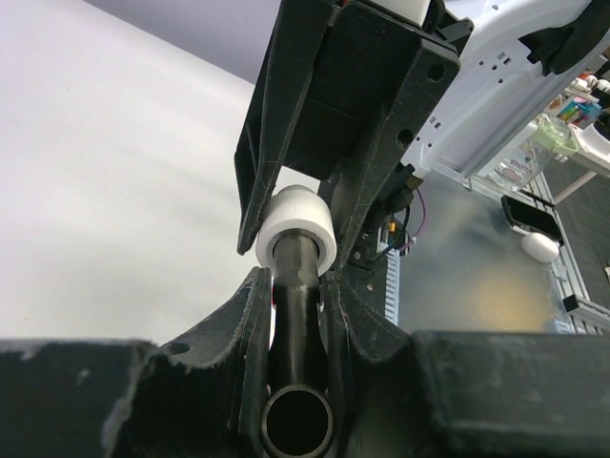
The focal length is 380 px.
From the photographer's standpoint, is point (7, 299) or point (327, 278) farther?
point (7, 299)

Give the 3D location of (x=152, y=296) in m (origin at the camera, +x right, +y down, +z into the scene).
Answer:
(-0.177, 0.075, 0.430)

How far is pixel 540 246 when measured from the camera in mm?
766

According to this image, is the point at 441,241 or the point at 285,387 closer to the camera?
the point at 285,387

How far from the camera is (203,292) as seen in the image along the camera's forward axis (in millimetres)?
458

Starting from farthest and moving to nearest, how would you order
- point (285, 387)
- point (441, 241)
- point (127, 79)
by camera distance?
point (441, 241) > point (127, 79) > point (285, 387)

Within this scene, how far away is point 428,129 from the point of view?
490 mm

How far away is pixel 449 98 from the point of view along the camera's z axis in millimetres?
475

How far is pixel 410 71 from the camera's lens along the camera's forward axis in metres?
0.170

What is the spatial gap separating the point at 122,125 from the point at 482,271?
0.667m

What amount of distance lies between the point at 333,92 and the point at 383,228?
1.557ft

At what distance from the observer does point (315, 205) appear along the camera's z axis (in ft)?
0.580

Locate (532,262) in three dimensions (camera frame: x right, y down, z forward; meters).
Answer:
(0.477, 0.067, 0.781)

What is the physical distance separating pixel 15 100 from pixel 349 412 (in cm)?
64.1

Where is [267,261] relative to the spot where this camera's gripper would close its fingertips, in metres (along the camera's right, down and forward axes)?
(-0.015, -0.004, 0.026)

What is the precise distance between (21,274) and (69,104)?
282 millimetres

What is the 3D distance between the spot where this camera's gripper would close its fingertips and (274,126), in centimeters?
7.2

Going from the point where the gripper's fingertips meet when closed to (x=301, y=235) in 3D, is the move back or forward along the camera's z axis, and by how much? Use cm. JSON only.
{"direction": "forward", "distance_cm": 1.9}

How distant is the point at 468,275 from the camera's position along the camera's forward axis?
67.3cm

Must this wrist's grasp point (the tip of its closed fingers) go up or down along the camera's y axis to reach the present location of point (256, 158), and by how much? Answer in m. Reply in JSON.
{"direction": "up", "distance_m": 0.055}

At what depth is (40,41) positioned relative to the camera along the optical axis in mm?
595

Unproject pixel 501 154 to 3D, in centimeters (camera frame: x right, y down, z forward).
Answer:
(43.7, -17.1, 82.8)

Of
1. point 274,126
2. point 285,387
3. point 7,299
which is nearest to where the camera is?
point 285,387

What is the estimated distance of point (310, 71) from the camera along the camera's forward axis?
0.560 feet

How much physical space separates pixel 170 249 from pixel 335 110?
1.119 feet

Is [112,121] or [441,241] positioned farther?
[441,241]

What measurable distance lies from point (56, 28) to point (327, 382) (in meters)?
0.775
